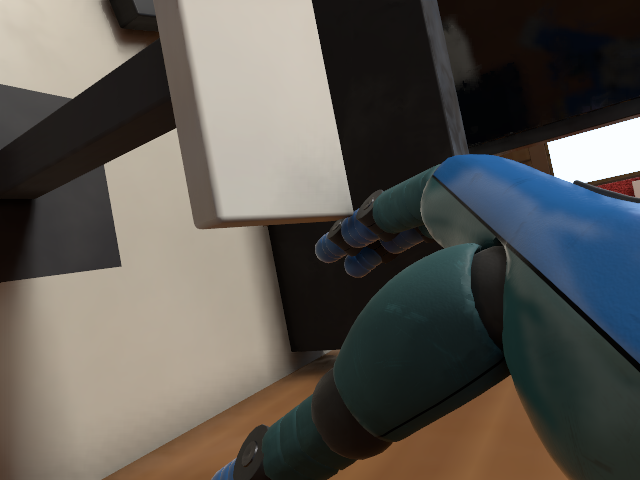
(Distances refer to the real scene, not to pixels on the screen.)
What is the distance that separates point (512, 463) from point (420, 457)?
0.046m

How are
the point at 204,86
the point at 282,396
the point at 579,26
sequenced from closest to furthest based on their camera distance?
1. the point at 204,86
2. the point at 282,396
3. the point at 579,26

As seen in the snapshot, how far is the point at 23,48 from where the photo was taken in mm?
289

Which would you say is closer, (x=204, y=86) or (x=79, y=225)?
(x=204, y=86)

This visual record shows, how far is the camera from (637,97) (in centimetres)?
61.1

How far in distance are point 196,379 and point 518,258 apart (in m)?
0.332

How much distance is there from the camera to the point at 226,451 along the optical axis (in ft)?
0.938

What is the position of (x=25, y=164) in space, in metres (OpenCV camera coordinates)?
(-0.159, -0.041, 0.231)

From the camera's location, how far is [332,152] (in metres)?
0.178

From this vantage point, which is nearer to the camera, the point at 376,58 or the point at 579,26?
the point at 376,58

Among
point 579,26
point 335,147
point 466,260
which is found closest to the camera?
point 466,260

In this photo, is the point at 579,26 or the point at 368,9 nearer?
the point at 368,9

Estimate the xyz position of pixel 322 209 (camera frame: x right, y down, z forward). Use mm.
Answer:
(1, -12, 163)

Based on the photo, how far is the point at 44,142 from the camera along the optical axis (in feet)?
0.719

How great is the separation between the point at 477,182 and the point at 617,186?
1.529 metres

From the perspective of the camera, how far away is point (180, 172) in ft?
1.252

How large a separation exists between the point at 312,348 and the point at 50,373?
24.4 cm

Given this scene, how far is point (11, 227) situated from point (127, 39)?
7.50 inches

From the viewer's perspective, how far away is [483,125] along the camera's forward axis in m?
0.723

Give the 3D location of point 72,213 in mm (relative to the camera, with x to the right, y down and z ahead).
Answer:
(-171, -18, 296)

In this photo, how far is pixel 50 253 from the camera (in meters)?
0.279

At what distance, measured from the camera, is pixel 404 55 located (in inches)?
14.69

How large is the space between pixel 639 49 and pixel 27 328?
788 millimetres
